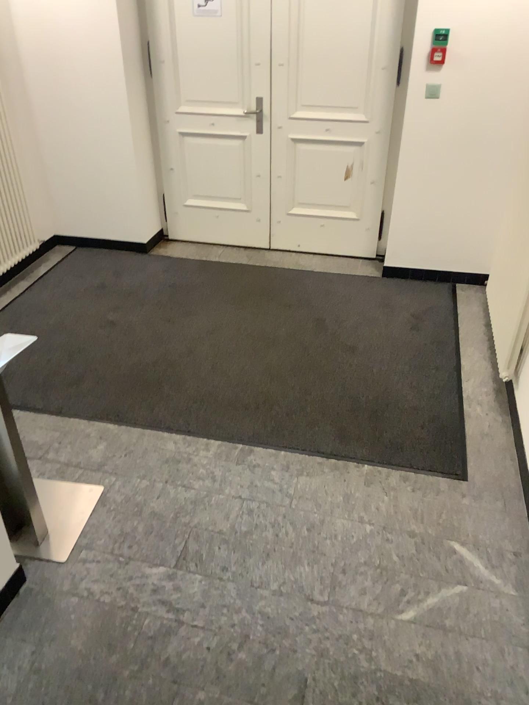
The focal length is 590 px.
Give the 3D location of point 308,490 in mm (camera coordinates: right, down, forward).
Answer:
(202, 650, 2619)

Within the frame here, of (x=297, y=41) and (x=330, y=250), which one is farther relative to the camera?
(x=330, y=250)

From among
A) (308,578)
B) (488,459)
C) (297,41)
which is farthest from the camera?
(297,41)

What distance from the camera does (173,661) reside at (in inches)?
77.4

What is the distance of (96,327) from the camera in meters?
3.78

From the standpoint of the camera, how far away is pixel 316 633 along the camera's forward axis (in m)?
2.05

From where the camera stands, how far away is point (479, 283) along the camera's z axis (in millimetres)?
4215

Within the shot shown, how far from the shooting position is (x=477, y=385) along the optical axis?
3266 mm

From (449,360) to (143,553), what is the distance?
81.9 inches

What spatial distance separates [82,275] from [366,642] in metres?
3.33

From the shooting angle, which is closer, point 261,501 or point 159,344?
point 261,501

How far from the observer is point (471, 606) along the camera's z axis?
7.04 ft

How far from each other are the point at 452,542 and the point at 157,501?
1249mm

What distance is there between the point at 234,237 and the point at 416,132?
5.44 ft

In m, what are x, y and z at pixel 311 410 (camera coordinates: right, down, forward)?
(0.25, 0.35, 3.09)

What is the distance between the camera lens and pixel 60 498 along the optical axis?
256cm

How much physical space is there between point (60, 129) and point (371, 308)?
262cm

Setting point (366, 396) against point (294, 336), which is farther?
point (294, 336)

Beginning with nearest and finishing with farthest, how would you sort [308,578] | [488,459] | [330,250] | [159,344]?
[308,578] < [488,459] < [159,344] < [330,250]

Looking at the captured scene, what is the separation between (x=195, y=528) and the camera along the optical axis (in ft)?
8.00

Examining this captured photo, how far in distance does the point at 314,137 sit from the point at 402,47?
0.86m

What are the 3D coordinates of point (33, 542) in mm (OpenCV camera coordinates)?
(-924, 793, 2350)

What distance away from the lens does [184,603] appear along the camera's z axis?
84.6 inches
